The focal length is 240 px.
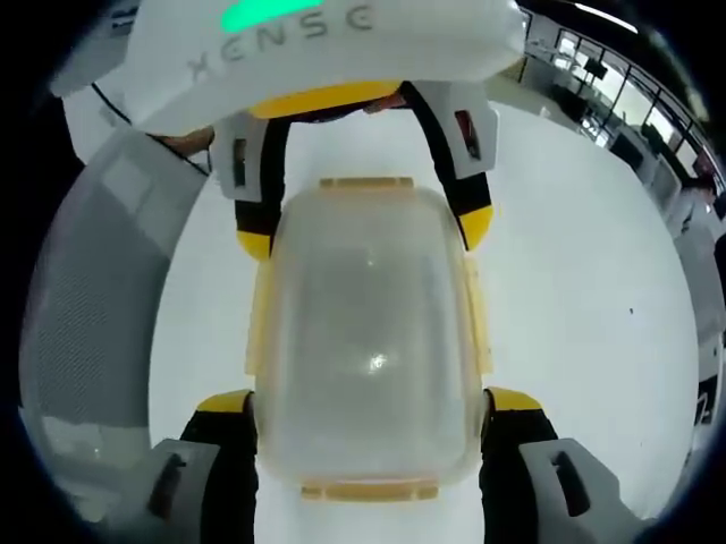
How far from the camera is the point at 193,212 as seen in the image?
0.792 ft

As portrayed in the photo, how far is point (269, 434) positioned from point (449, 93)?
0.147 m

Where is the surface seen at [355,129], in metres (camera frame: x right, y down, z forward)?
(-0.016, -0.215, 0.298)

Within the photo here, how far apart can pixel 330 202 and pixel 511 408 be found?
0.414ft

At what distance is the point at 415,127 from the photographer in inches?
11.90

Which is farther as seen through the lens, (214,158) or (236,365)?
(236,365)

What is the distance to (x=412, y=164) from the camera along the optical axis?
0.261 metres

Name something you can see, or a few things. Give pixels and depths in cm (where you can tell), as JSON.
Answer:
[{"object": "grey mesh chair", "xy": [91, 306]}, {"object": "round white table", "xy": [567, 261], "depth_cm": 20.6}, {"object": "clear plastic food container", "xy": [369, 340]}]

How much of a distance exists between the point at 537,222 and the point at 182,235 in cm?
42.8

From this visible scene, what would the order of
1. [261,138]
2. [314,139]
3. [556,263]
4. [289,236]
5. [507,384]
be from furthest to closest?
[314,139], [556,263], [507,384], [289,236], [261,138]

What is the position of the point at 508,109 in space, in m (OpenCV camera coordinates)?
(0.324, -0.388, 0.373)

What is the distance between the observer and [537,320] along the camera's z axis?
0.179 m

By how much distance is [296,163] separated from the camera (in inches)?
10.48

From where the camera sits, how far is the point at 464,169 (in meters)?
0.088

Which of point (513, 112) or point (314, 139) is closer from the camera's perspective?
point (314, 139)

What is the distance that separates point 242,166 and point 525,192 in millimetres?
315

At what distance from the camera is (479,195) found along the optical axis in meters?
0.098

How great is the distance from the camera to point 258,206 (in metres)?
0.101
